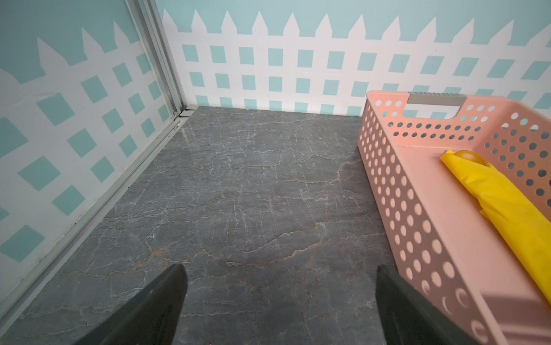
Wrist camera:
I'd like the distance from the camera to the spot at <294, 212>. About 23.9 cm
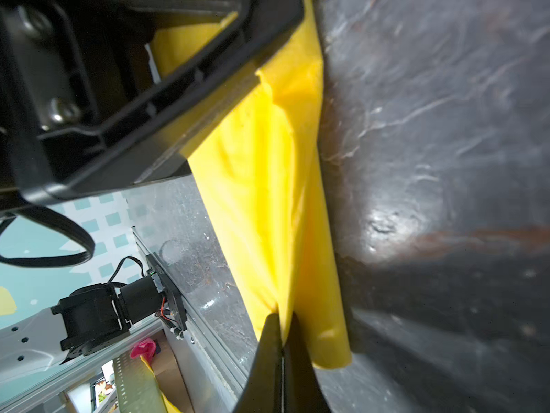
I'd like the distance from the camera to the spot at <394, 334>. About 7.4 cm
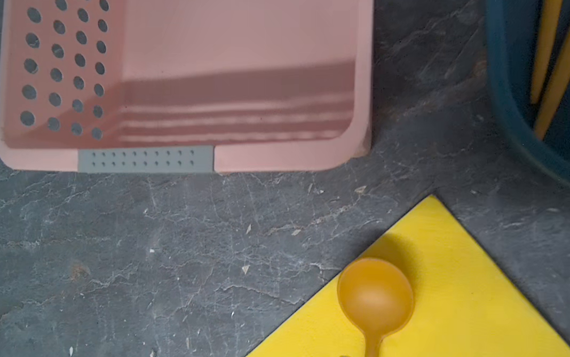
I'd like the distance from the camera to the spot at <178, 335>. About 25.2 cm
